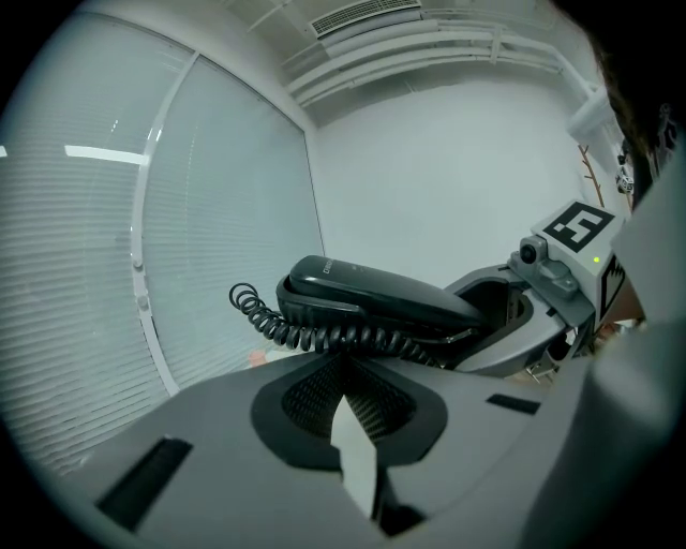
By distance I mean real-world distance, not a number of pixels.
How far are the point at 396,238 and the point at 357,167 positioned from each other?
703mm

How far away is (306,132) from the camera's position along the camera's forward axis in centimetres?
120.1

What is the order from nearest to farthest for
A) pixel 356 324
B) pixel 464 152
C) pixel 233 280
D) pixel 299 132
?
pixel 356 324
pixel 233 280
pixel 464 152
pixel 299 132

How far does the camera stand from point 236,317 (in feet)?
1.783

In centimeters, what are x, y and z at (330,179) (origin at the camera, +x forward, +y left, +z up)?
(130.4, 10.8, 82.1)

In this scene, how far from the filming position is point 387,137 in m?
1.141

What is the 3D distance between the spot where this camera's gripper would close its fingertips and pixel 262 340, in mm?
681

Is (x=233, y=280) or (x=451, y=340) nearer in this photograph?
(x=451, y=340)

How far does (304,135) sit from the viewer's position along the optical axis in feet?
3.905

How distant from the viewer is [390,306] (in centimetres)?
10.3

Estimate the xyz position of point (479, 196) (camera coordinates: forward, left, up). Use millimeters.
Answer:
(908, -999, 557)

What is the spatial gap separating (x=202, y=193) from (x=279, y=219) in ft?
1.408

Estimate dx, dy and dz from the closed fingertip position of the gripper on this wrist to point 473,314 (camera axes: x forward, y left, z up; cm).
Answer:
(0.0, -9.9, 1.9)

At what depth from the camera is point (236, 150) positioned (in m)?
0.582

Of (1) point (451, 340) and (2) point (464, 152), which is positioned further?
(2) point (464, 152)

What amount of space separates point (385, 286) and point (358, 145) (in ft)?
5.303

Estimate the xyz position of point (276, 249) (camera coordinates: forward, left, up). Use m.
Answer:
(0.800, 0.348, 0.123)

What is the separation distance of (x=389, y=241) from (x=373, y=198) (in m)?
0.366

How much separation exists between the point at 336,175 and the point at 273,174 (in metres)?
0.638

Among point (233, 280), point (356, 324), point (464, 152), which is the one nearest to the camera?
point (356, 324)

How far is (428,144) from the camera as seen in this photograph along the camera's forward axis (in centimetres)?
102.4

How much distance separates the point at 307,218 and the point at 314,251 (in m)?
0.243

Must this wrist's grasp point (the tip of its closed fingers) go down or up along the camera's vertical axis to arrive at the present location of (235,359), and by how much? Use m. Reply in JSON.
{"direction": "down", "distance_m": 0.272}

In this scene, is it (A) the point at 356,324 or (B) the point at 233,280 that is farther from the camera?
(B) the point at 233,280

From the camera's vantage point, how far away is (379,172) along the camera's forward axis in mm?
1163

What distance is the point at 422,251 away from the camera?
1.059 m

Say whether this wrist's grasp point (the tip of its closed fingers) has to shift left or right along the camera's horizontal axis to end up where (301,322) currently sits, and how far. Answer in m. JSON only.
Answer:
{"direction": "left", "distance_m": 0.035}
